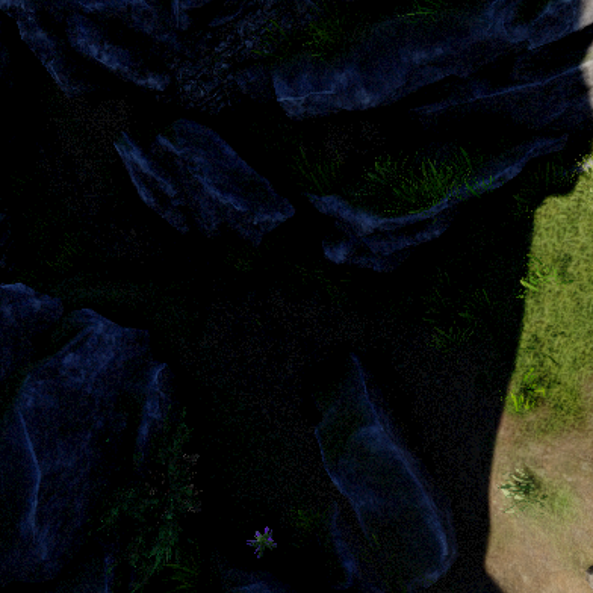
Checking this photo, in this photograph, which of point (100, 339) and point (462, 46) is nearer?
point (462, 46)

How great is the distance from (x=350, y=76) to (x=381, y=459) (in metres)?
5.83

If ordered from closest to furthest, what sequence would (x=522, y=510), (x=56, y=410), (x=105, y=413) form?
(x=522, y=510) → (x=56, y=410) → (x=105, y=413)

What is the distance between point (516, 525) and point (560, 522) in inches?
25.2

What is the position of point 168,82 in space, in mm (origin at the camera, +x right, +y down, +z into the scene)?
(-2909, -4734, 10644)

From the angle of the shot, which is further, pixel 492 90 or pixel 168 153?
pixel 168 153

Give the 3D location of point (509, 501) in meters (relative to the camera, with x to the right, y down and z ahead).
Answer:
(2.80, 2.80, 6.94)

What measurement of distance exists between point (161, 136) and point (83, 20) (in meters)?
2.93

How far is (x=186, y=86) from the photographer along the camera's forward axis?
1076 cm

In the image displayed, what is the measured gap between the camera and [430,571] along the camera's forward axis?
6.87 m

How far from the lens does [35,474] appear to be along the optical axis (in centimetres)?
614

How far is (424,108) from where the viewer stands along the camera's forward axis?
27.2 feet

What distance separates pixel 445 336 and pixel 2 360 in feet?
24.5

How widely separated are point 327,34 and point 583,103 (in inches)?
144

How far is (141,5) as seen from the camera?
9414 millimetres

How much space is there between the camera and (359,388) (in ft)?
27.5

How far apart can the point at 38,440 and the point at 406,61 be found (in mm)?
7480

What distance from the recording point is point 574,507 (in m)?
6.22

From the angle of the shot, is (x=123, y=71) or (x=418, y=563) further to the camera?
(x=123, y=71)

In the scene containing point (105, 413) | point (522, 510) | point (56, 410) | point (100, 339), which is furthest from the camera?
point (100, 339)

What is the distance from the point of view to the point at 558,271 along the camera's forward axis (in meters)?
7.42

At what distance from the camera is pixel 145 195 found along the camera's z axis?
10.9 meters

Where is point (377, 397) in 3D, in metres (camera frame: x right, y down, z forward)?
(1.32, 1.76, 8.57)
